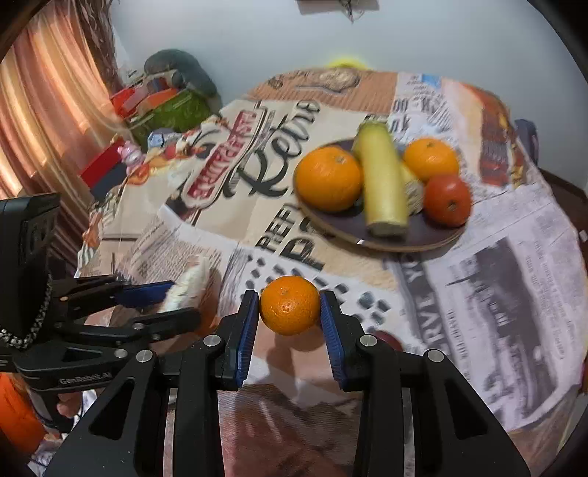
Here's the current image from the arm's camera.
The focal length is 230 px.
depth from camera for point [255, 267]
20.0 cm.
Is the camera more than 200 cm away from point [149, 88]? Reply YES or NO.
NO.
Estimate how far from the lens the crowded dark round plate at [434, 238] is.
16.2 cm.
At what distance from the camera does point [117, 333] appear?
9.5 cm.
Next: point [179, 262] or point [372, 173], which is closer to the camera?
Point [372, 173].
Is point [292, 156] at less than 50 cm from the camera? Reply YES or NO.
YES.
